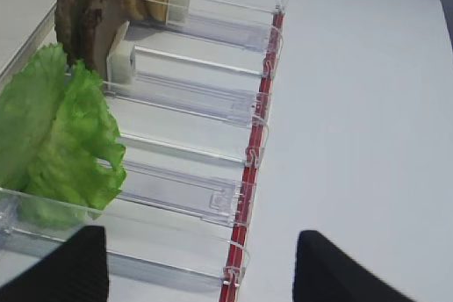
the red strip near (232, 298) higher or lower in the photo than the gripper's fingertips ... Lower
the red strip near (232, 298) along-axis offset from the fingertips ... 13.3 cm
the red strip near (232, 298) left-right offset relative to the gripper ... Right 1.9 cm
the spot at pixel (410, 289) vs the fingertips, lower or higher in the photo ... Lower
